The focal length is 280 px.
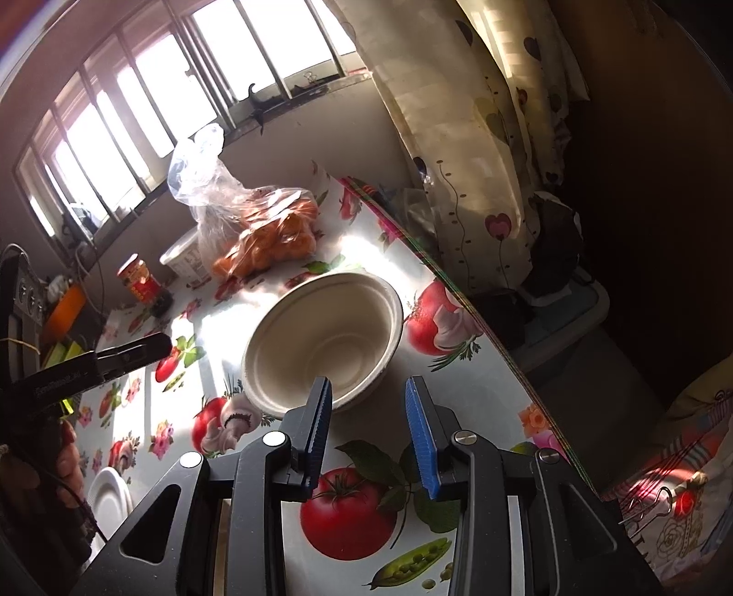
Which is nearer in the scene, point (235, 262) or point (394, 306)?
point (394, 306)

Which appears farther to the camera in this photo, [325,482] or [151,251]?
[151,251]

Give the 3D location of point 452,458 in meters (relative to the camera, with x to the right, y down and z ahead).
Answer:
(0.026, 0.044, 0.072)

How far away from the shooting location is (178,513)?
4.1cm

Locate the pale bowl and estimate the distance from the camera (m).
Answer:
[323,337], 0.252 m

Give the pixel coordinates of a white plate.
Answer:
(108, 500)

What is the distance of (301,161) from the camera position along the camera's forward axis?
0.564 metres

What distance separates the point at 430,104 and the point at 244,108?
479 millimetres

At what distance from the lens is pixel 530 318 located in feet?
1.785

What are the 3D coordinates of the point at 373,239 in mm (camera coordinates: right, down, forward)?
(9, -85, 329)

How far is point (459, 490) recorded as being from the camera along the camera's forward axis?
0.063 m

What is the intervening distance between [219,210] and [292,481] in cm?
43.5

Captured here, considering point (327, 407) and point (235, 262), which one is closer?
point (327, 407)

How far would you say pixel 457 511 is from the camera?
12.9 cm

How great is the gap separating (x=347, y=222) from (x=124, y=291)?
2.377ft

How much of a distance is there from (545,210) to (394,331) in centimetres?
50.6

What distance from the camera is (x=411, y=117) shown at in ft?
1.129

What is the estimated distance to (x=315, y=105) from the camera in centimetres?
50.1

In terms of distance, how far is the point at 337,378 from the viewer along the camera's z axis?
8.91 inches
